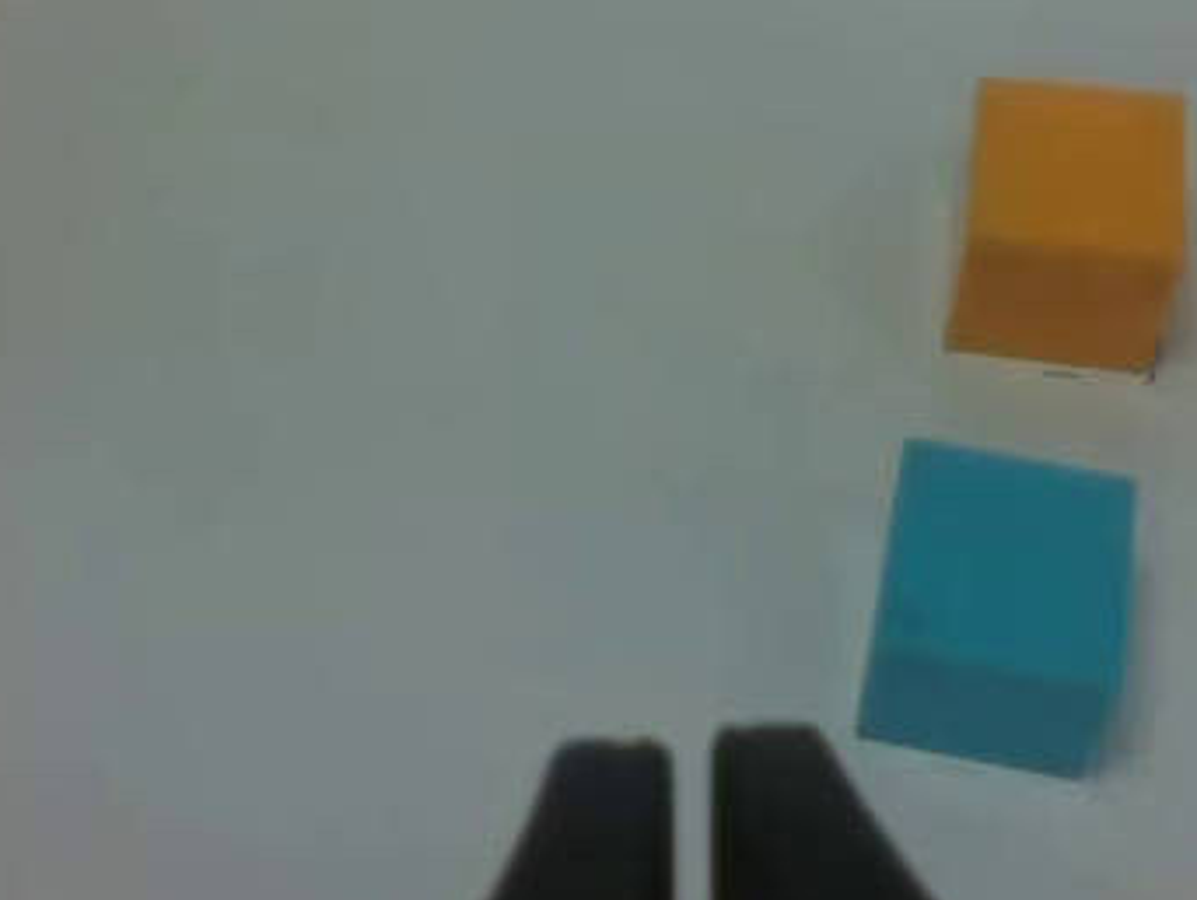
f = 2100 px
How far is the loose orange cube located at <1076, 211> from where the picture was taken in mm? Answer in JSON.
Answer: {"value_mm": 396}
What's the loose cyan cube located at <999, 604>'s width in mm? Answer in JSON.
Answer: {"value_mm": 41}
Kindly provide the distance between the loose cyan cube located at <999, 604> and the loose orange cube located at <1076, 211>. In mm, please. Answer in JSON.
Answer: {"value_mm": 84}
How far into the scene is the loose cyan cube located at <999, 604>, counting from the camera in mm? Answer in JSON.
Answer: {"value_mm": 352}
